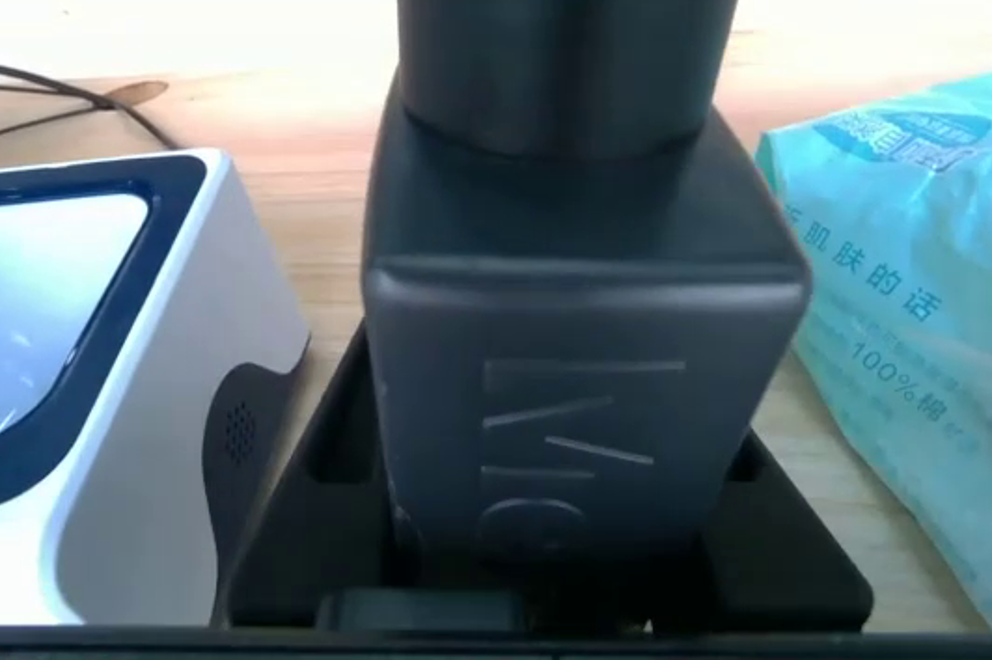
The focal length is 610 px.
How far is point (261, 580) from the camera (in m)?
0.067
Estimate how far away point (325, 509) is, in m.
0.075
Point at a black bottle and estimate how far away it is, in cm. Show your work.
Position in the image: (588, 271)
Endpoints: (364, 275), (808, 275)
Span in pixels = 808 - 364 = 444 px
Real span ~ 3.7 cm
Distance = focal length * real span / span in pixels = 610 * 3.7 / 444 = 5.1 cm
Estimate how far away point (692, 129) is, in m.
0.062
